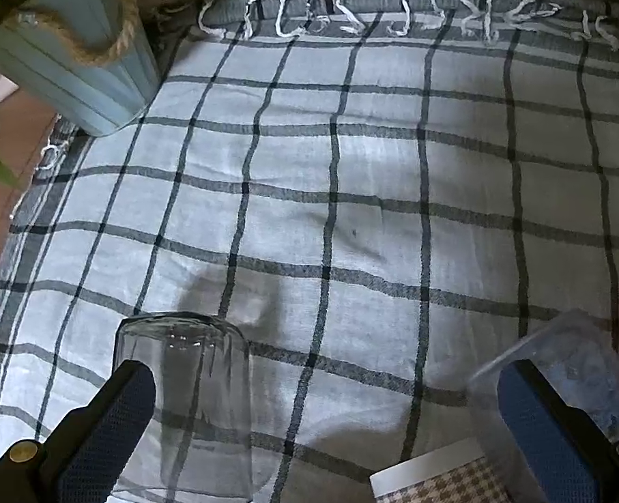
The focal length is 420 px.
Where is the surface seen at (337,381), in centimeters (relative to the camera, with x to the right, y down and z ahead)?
(1.4, 6.8, 21.1)

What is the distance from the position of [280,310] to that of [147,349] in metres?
0.080

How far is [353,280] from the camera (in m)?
0.233

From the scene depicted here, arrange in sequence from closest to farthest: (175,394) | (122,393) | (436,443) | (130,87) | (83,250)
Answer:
(122,393) → (436,443) → (175,394) → (83,250) → (130,87)

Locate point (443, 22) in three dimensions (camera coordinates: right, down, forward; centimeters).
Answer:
(11.0, -19.0, 29.8)

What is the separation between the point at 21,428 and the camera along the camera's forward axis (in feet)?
0.780

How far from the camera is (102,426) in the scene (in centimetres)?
8.0

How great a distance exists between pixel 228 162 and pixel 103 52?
13.4cm

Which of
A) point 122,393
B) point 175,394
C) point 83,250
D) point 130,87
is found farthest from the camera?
point 130,87

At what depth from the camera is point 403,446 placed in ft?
0.623

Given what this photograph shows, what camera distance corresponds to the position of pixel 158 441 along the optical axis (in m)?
0.217

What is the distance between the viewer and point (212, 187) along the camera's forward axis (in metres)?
0.285

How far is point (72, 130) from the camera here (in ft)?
1.192

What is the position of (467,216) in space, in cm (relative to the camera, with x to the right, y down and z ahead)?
(9.2, -2.0, 23.4)

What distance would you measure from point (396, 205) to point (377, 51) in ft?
0.477

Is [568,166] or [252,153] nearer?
[568,166]

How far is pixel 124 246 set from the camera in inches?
11.09

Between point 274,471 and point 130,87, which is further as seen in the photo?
point 130,87

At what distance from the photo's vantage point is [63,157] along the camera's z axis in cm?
34.8

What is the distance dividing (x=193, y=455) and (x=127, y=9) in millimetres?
312

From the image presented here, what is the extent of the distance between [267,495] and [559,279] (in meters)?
0.198

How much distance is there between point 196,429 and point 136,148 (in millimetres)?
229
